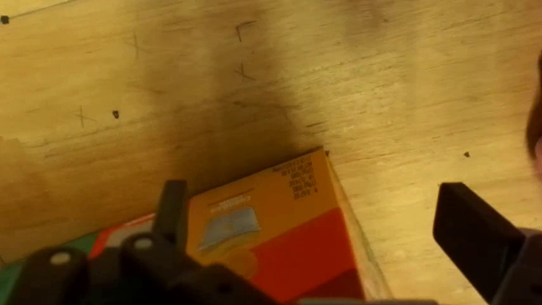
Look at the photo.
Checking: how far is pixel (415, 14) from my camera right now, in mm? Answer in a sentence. That's 276 mm.
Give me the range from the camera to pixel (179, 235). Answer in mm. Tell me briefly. 128 mm, roughly.
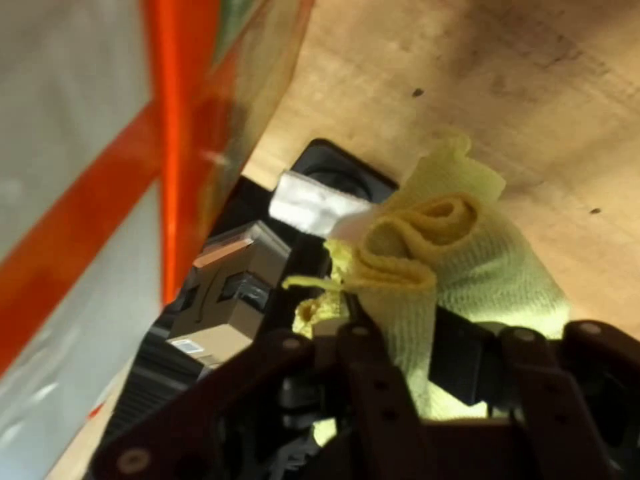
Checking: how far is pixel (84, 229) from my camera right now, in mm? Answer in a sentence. That's 105 mm.
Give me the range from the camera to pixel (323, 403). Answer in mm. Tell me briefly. 123 mm, roughly.
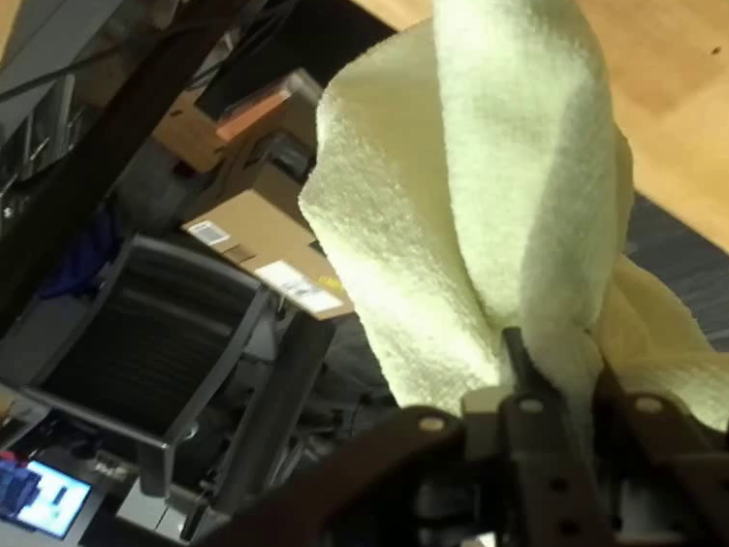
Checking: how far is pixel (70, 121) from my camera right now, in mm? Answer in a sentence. That's 1373 mm.
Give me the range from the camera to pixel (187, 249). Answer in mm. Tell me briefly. 2267 mm, roughly.
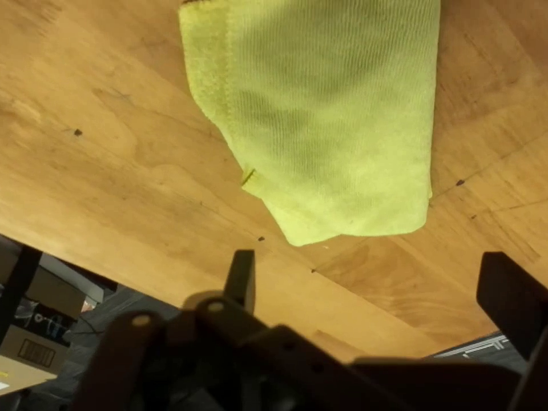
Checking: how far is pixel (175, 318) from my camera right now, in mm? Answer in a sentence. That's 120 mm.
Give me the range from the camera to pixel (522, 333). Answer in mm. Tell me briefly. 129 mm, roughly.
